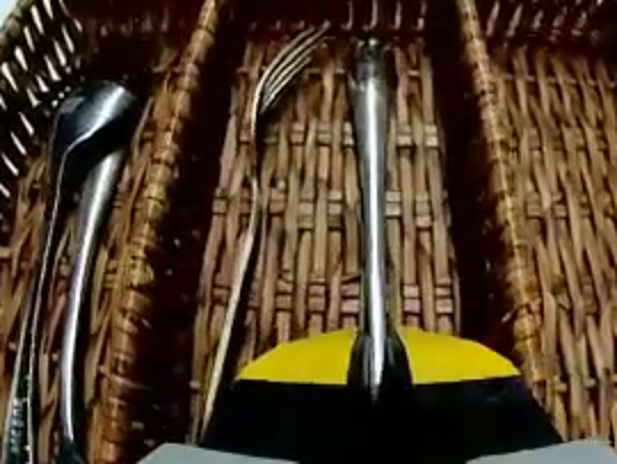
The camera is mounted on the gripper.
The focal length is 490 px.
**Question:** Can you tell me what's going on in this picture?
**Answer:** A black and yellow gripper is over a divided wicker basket that holds metal cutlery.

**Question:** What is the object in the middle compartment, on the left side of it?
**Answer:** It is a metal fork.

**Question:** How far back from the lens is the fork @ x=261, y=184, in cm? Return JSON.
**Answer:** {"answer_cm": 15.7}

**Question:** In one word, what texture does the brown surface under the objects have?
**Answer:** Woven

